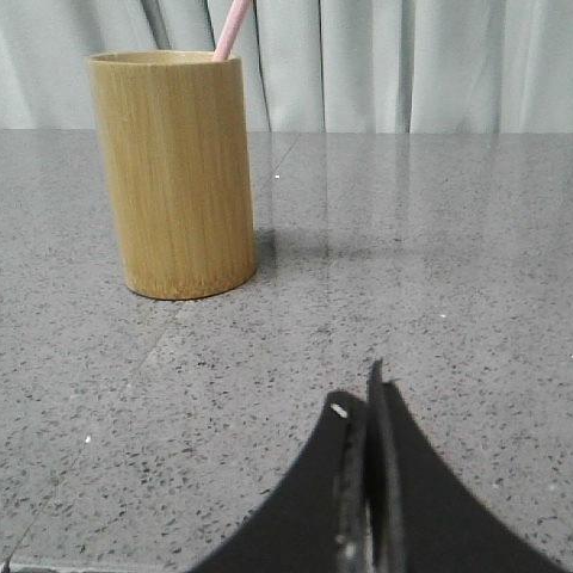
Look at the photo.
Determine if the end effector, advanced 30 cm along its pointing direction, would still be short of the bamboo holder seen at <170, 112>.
no
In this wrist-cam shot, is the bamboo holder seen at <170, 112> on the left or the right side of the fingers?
left
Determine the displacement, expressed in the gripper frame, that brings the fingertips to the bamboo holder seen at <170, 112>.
9.7 cm left, 4.2 cm up, 21.0 cm forward
